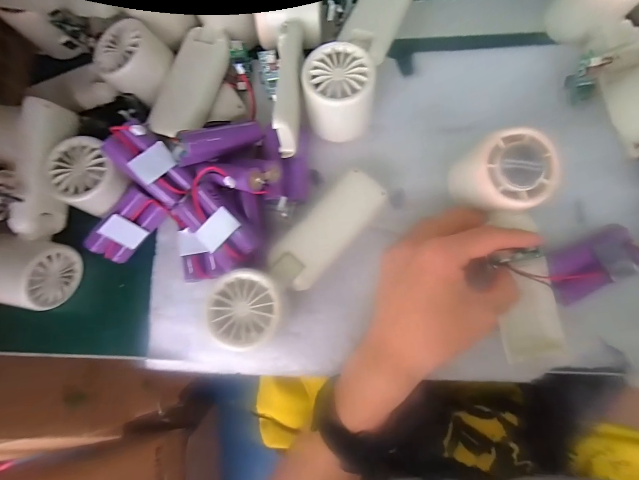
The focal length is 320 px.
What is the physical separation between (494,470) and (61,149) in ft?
1.45

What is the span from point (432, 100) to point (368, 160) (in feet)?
0.26

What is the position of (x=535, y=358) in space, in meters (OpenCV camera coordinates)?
(0.161, 0.088, 0.237)

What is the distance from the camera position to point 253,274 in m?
0.22

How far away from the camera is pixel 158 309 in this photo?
272 millimetres

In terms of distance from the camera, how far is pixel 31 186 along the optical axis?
0.24m

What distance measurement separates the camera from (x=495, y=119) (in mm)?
278

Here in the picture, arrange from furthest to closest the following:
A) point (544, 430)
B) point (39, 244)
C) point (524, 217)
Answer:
point (544, 430) > point (39, 244) > point (524, 217)

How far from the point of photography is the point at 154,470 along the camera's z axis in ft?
2.11

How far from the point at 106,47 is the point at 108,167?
106mm

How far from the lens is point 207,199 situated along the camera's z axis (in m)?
0.24

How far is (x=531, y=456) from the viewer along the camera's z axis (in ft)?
0.92

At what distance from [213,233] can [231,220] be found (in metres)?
0.02

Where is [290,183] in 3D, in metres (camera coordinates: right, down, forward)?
(-0.024, -0.047, 0.264)

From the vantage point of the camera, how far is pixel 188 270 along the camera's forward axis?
0.848 ft

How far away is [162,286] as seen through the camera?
0.895 ft

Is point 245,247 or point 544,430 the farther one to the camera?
point 544,430

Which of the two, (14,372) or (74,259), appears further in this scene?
(14,372)

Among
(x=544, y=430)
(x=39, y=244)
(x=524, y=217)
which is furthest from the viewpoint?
(x=544, y=430)

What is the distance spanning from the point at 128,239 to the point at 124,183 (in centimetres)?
4.6

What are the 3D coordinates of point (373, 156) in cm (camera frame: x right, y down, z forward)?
(4.8, -7.4, 28.0)

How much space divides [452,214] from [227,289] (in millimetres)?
172

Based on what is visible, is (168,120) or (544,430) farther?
(544,430)
